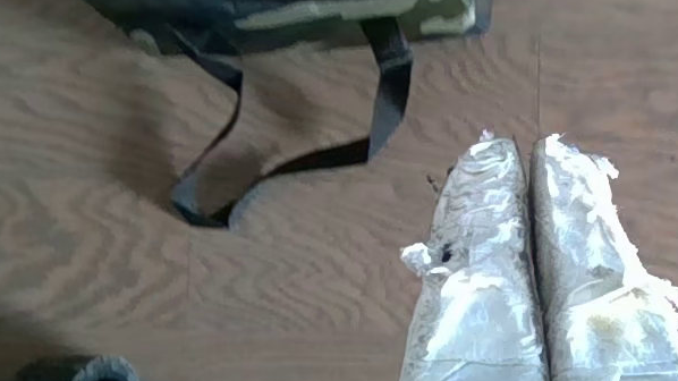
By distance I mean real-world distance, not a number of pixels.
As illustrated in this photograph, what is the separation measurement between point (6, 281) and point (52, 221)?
0.067 m

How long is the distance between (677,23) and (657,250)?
0.195 metres

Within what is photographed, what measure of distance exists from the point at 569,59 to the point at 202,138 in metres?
0.328

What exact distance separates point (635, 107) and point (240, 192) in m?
0.346

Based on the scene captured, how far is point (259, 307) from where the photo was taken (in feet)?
2.108

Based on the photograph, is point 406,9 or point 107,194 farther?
point 107,194

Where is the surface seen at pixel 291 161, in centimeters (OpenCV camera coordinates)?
(-3.7, -2.4, 63.8)

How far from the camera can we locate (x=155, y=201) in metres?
0.675

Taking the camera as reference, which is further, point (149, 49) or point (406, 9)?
point (149, 49)

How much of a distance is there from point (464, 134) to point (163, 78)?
274mm

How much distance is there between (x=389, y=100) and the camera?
1.904 ft

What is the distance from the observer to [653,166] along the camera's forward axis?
579 millimetres

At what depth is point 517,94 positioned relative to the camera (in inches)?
24.13

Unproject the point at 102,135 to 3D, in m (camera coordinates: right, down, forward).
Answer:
(-0.206, -0.048, 0.693)

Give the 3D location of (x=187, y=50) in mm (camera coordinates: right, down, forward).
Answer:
(-114, -108, 597)

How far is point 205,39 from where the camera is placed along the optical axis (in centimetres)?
56.6

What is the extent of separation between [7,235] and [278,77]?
0.279 metres

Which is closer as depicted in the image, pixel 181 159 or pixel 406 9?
pixel 406 9

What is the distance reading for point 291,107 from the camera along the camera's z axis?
656 millimetres

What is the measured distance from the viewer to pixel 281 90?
66.0 centimetres

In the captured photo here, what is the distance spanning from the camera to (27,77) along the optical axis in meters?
0.716
